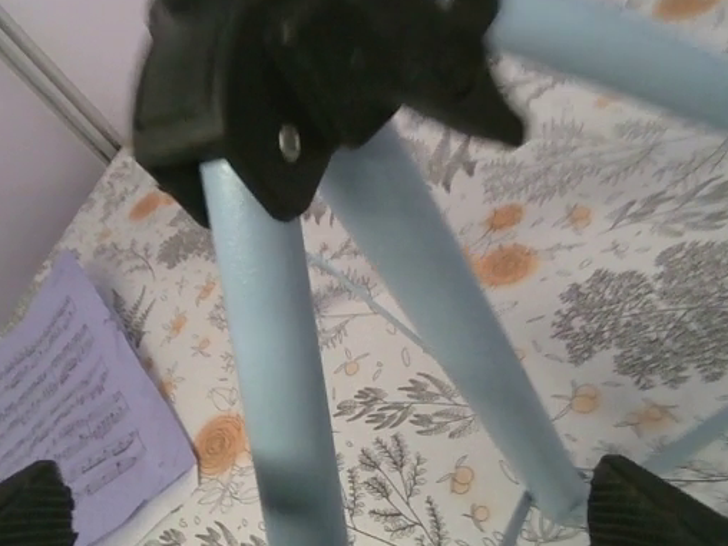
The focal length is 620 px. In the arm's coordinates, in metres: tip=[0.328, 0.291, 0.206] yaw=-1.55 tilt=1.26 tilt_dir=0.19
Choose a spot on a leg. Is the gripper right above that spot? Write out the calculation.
Leg: at (258, 244)
Where the gripper would land: (334, 501)
Gap right in the image ≈ 0.007 m (measured in the arm's xy plane; from this camera angle, the point appears left of the landing spot)
Gap up in the image ≈ 0.020 m
Image right, in the arm's axes = (cos(yaw), sin(yaw)) = (cos(-1.55), sin(-1.55)) = (0.021, -1.000)
Image up, in the arm's axes = (-sin(yaw), cos(yaw)) = (1.000, 0.021)
Move = gap right × image right + gap up × image up = 0.007 × (0.021, -1.000) + 0.020 × (1.000, 0.021) = (0.020, -0.007) m
Target = tip + move = (0.328, 0.291) + (0.020, -0.007) = (0.348, 0.284) m
Distance to move = √(0.020² + (-0.007)²) = 0.021 m
Lined up (within 0.02 m)? 0.021 ≥ 0.02, so no
